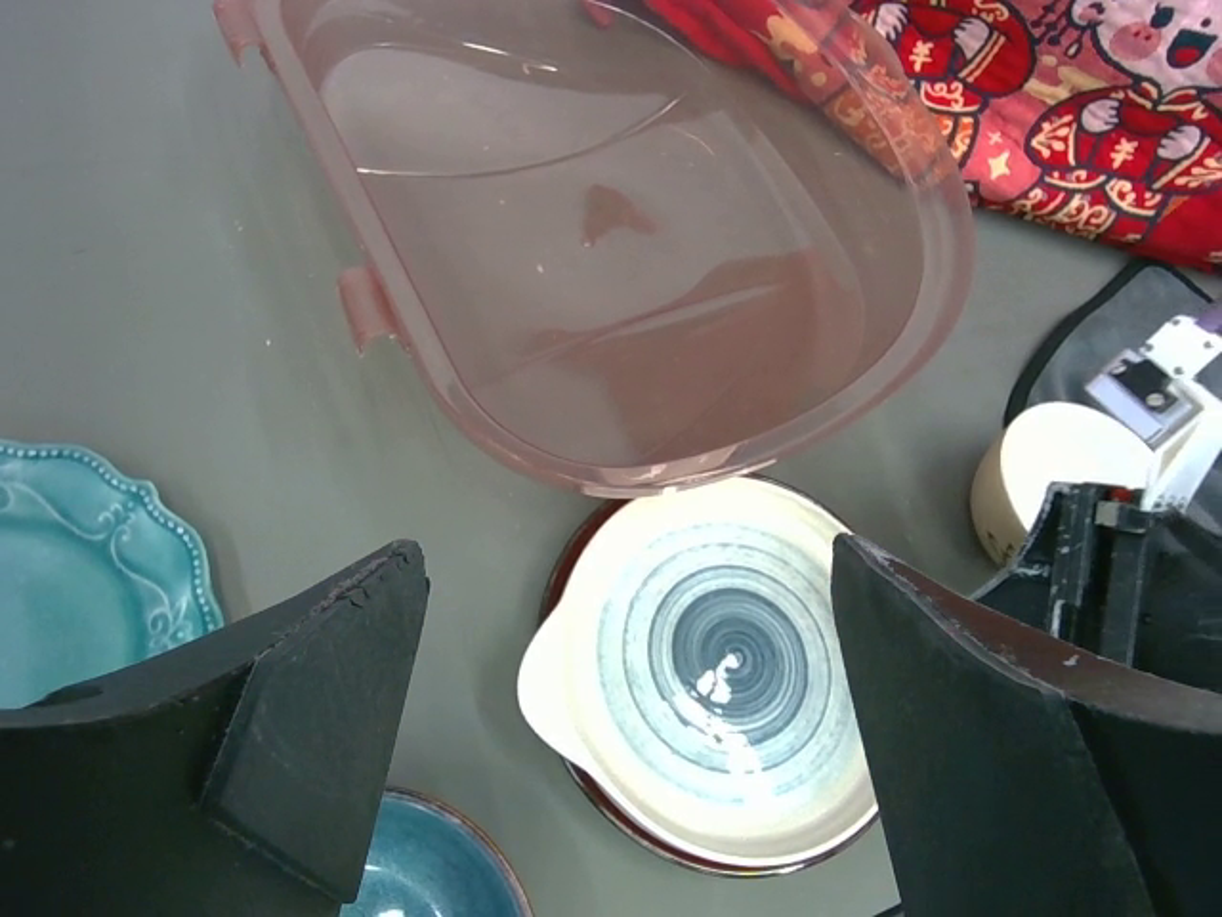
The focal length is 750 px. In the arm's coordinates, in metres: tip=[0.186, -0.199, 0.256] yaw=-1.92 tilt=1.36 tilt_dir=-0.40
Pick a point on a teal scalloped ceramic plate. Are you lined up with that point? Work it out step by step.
Teal scalloped ceramic plate: pixel (104, 572)
Going straight down, the gripper lands at: (520, 715)
Offset right in the picture ~ -0.195 m
Offset up in the picture ~ 0.058 m
Picture right, in the arm's axes = (cos(yaw), sin(yaw)) = (cos(-1.92), sin(-1.92)) = (-0.342, -0.940)
Picture up, in the arm's axes = (-sin(yaw), cos(yaw)) = (0.940, -0.342)
Move = offset right * picture right + offset up * picture up = -0.195 * (-0.342, -0.940) + 0.058 * (0.940, -0.342) = (0.121, 0.163) m
Target = tip + move = (0.186, -0.199) + (0.121, 0.163) = (0.307, -0.036) m
Length of the move = sqrt(0.121**2 + 0.163**2) = 0.203 m
Lined up (within 0.02 m)? 0.203 >= 0.02, so no
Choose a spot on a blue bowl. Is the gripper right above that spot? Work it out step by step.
Blue bowl: pixel (430, 864)
Going straight down, the gripper lands at: (520, 715)
Offset right in the picture ~ -0.032 m
Offset up in the picture ~ -0.059 m
Picture right, in the arm's axes = (cos(yaw), sin(yaw)) = (cos(-1.92), sin(-1.92)) = (-0.342, -0.940)
Picture up, in the arm's axes = (-sin(yaw), cos(yaw)) = (0.940, -0.342)
Move = offset right * picture right + offset up * picture up = -0.032 * (-0.342, -0.940) + (-0.059) * (0.940, -0.342) = (-0.045, 0.050) m
Target = tip + move = (0.186, -0.199) + (-0.045, 0.050) = (0.141, -0.149) m
Length of the move = sqrt((-0.045)**2 + 0.050**2) = 0.067 m
Lined up (within 0.02 m)? 0.067 >= 0.02, so no
